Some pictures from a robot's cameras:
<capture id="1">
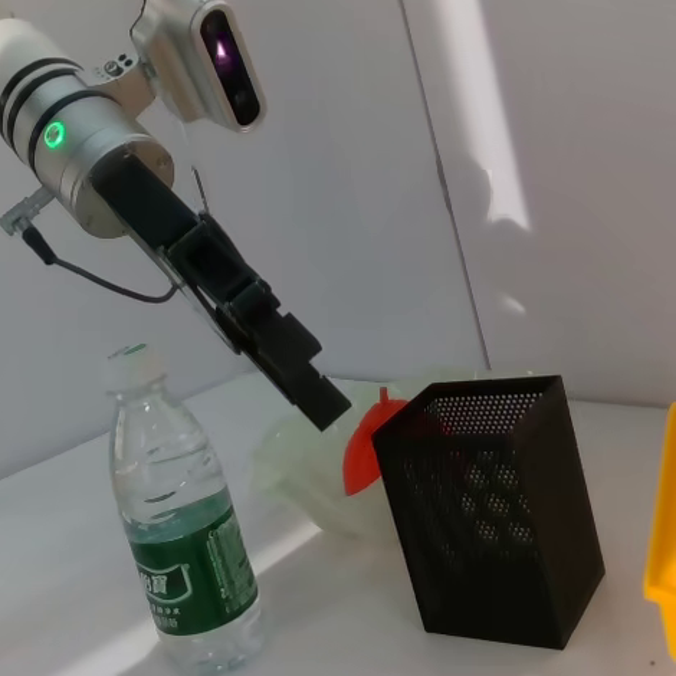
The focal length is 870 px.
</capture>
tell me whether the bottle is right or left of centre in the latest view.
Left
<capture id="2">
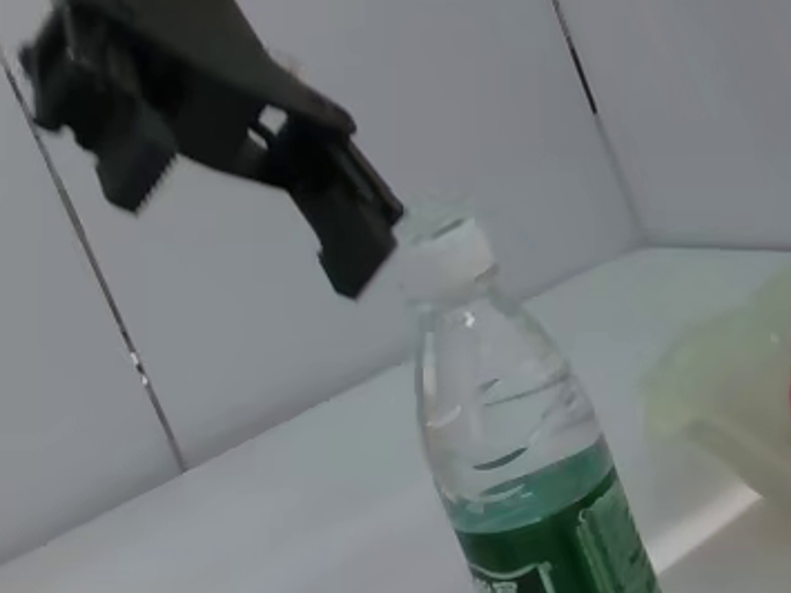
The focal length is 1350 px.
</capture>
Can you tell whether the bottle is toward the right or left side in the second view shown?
Right
